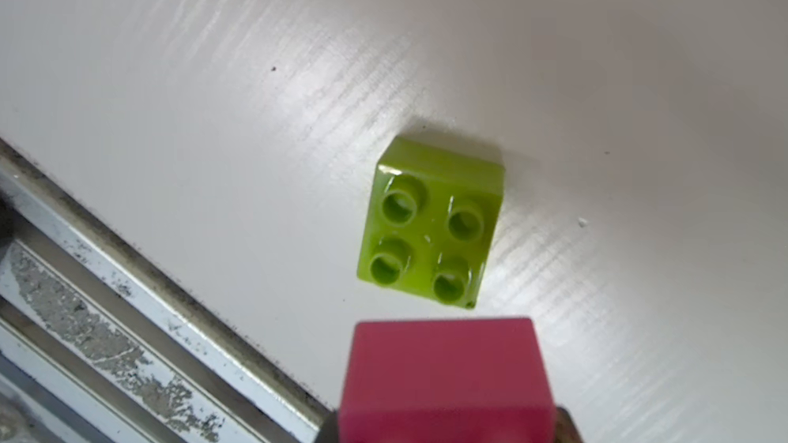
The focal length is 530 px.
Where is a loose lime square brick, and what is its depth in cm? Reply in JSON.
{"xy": [434, 223], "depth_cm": 13.2}
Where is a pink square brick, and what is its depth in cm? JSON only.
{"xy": [443, 418], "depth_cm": 7.6}
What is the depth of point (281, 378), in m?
0.17
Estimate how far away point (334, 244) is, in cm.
15.9
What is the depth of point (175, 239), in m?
0.16
